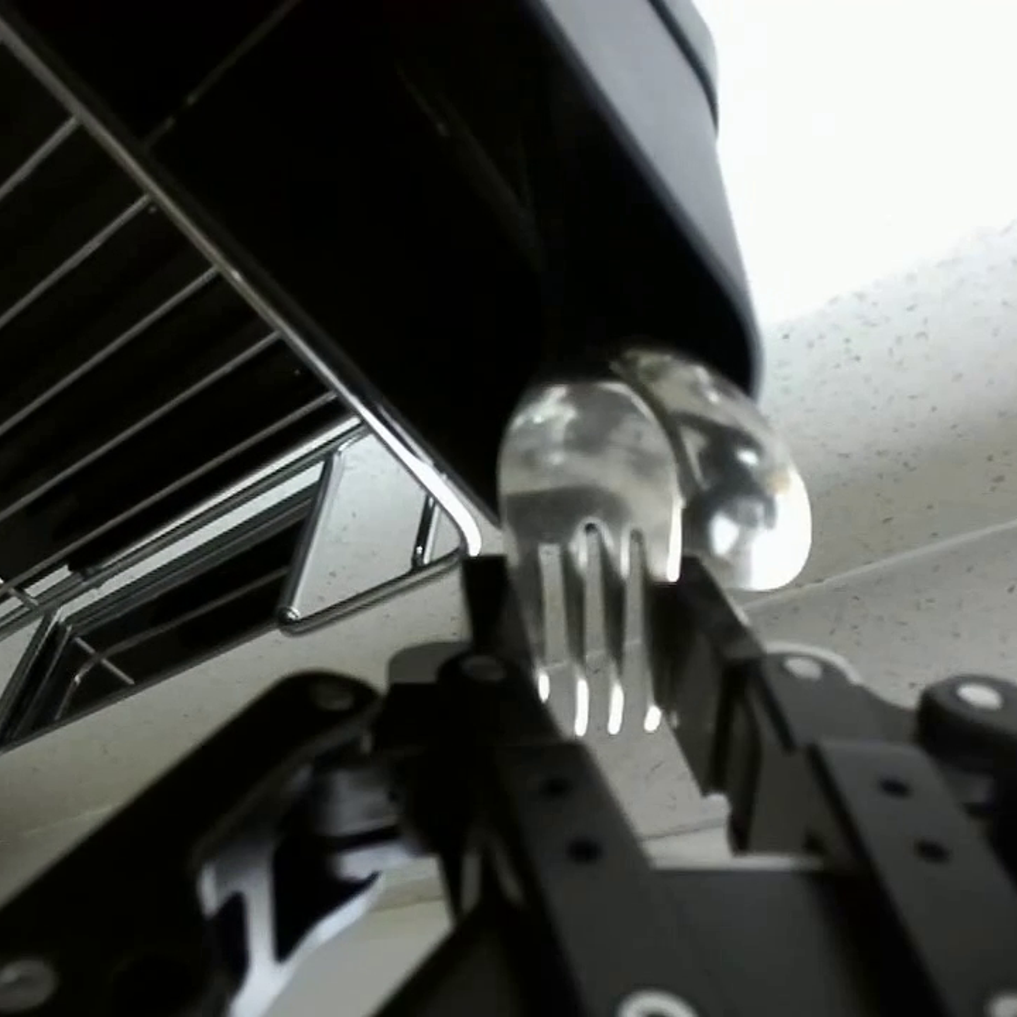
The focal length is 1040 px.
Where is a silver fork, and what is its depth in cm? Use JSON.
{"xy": [649, 478], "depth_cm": 15.9}
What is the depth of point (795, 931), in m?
0.086
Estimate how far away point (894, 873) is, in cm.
8.4
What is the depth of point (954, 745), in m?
0.113
